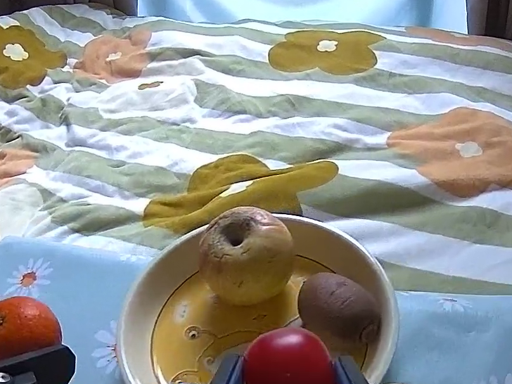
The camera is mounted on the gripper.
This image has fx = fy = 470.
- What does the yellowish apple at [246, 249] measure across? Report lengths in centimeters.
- roughly 6.8 cm
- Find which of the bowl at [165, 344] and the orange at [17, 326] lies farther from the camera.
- I think the bowl.
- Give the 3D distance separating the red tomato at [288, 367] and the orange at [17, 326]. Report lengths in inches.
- 4.2 in
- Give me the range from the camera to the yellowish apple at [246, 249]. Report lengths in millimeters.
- 324 mm, roughly.
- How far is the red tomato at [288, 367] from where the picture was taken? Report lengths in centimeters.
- Around 12.9 cm.
